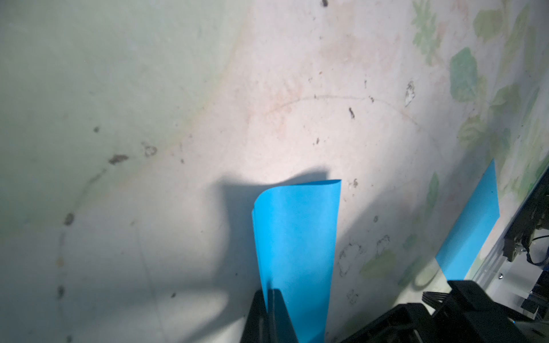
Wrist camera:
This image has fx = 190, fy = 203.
Q1. Where in the image do you see any paper, and how far from the camera (in centimeters)? Don't guess: give "can't see it" if it isn't shown.
A1. column 296, row 252, 9.7 centimeters

Q2. Give me the range from the camera to the spot at pixel column 308, row 209.
A2. The spot at pixel column 308, row 209 is at a depth of 9.4 centimeters.

Q3. Let me know the depth of the spot at pixel column 236, row 92.
A3. The distance from the camera to the spot at pixel column 236, row 92 is 6.8 centimeters.

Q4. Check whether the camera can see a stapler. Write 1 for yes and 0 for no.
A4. 0

